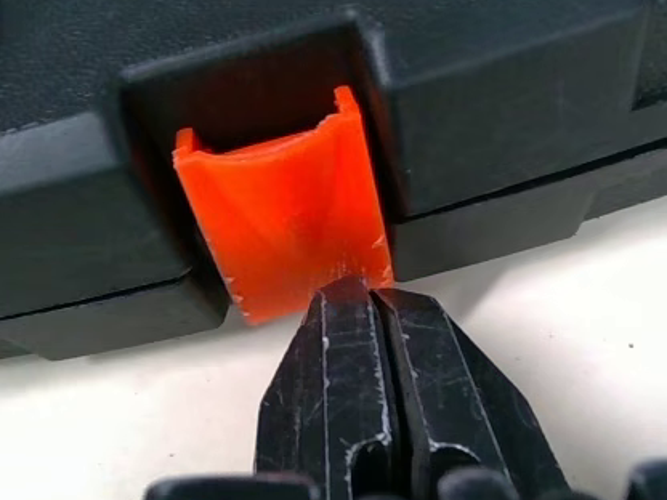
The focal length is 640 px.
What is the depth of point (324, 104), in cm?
8.2
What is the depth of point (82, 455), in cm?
11.6
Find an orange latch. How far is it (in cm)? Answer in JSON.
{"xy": [287, 218], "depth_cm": 8.7}
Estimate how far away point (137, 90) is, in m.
0.074
